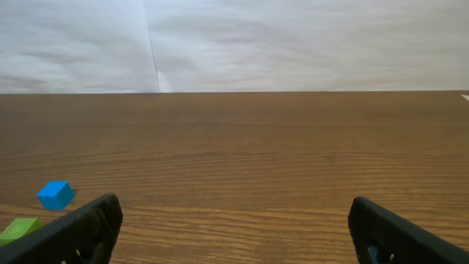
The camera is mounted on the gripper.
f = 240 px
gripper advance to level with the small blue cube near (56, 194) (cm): 15.8
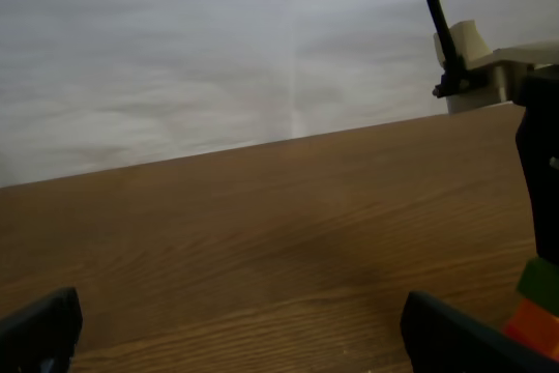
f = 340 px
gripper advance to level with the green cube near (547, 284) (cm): 10.6
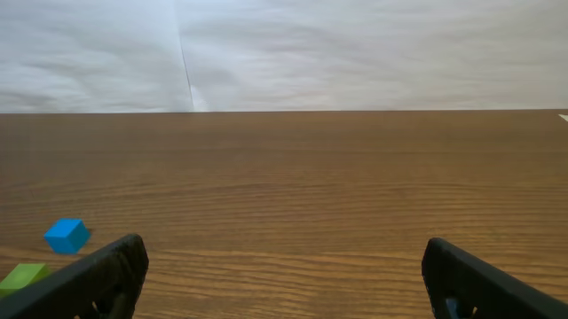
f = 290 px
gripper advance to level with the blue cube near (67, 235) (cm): 15.8
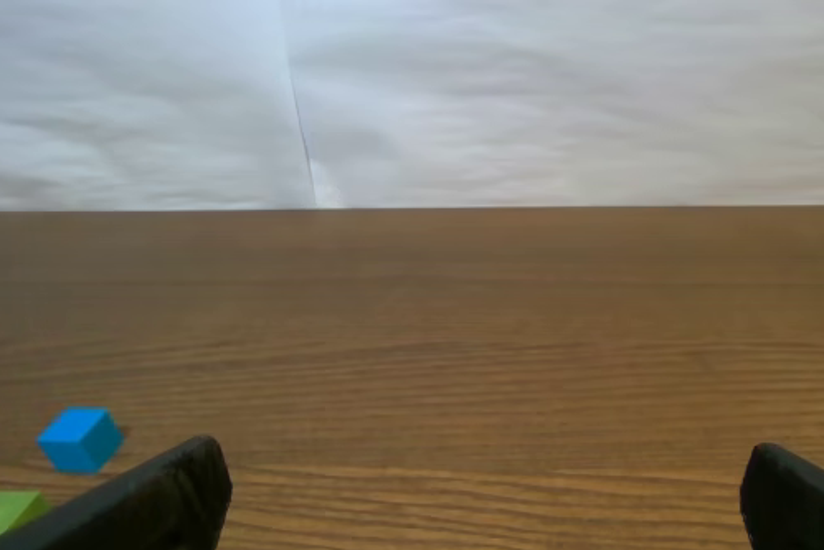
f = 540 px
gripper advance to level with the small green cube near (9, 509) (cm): 10.8
